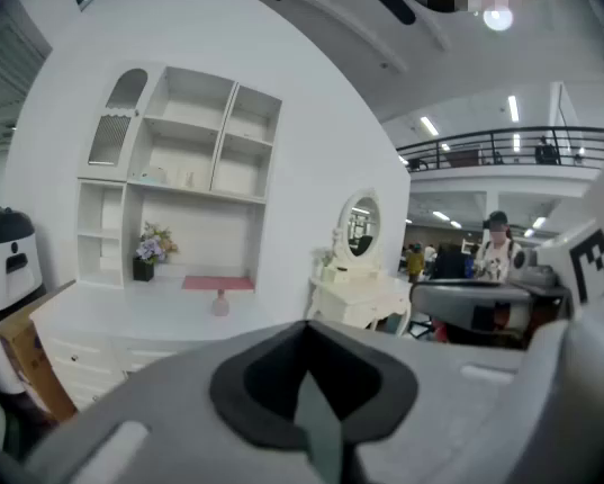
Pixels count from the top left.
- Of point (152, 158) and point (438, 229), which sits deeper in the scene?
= point (438, 229)
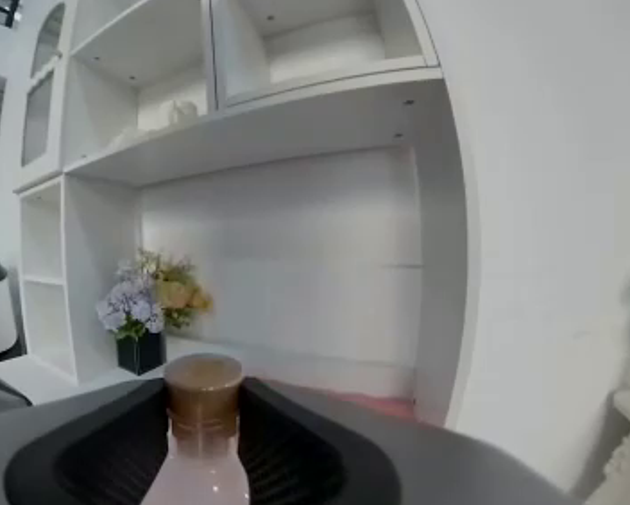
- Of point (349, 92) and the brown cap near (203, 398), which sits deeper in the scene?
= point (349, 92)
